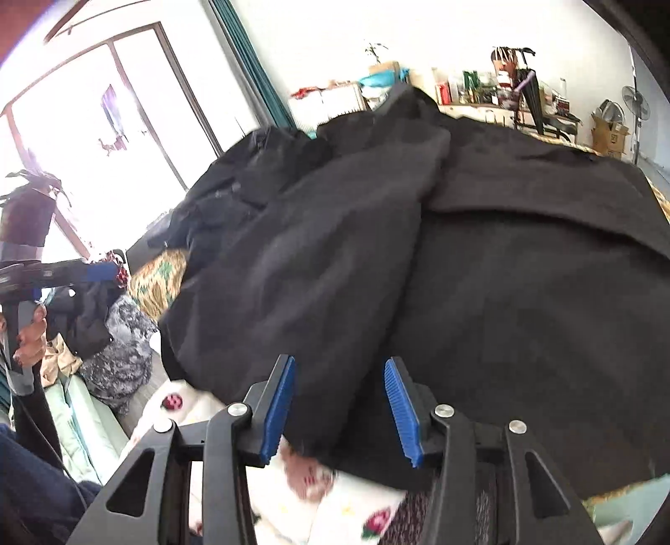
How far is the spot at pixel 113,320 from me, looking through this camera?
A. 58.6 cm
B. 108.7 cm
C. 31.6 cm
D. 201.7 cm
B
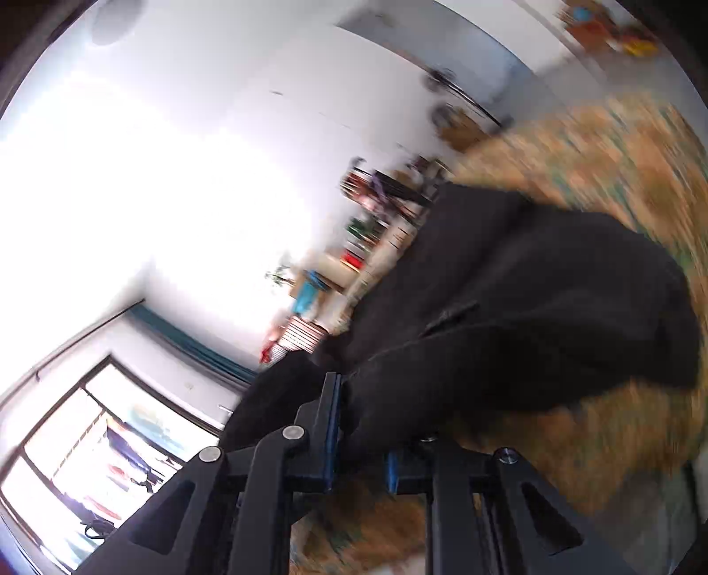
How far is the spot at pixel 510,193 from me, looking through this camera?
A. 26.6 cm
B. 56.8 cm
A
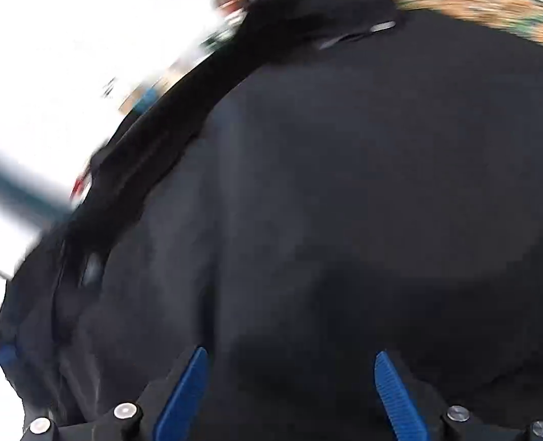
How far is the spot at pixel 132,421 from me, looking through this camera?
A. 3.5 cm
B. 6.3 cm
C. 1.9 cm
B
